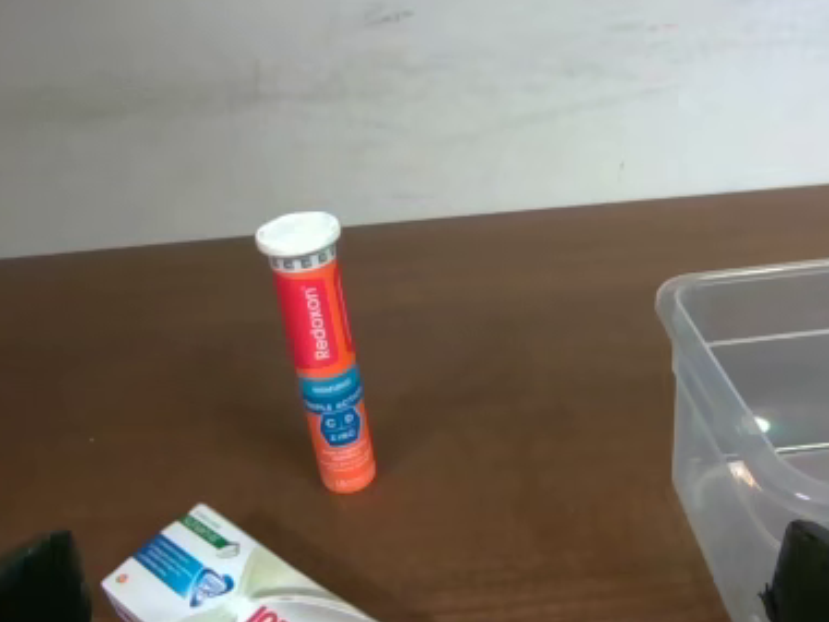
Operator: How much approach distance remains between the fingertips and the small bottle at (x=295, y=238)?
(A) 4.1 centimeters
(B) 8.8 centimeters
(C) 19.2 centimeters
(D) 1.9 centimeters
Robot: C
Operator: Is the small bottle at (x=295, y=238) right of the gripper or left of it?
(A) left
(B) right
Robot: A
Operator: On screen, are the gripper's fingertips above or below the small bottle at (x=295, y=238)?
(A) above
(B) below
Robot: B
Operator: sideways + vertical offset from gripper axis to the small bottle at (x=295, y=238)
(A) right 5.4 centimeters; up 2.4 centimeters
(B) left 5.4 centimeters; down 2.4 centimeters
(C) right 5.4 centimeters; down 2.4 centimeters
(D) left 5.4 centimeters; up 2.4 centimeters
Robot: B
